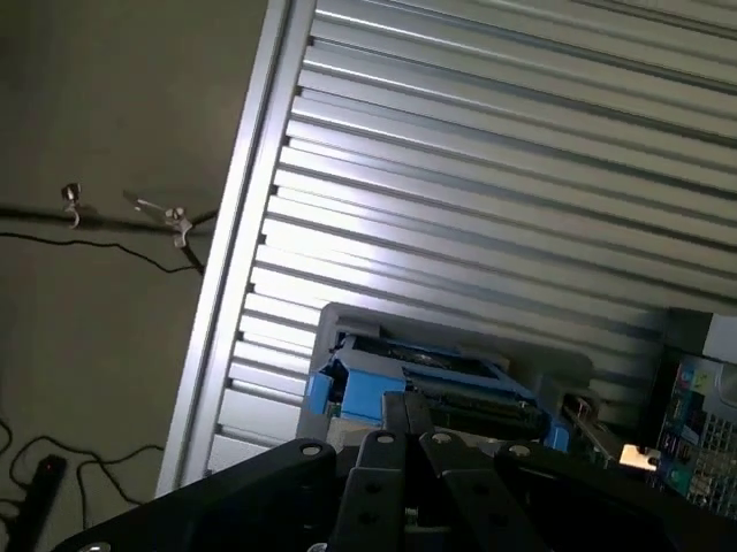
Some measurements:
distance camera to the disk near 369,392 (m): 0.199
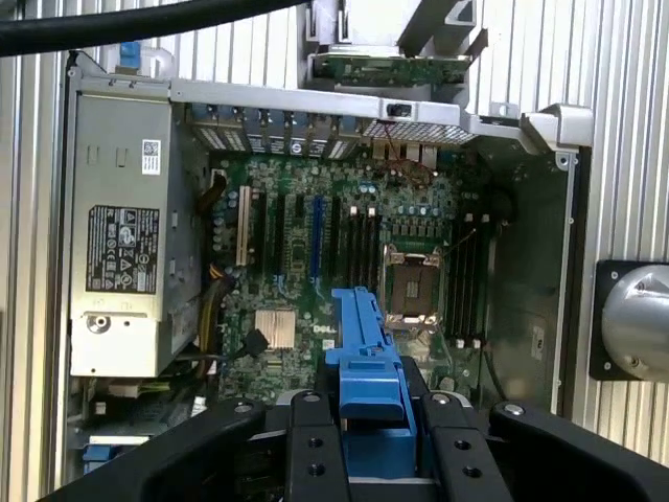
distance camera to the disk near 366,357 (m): 0.131
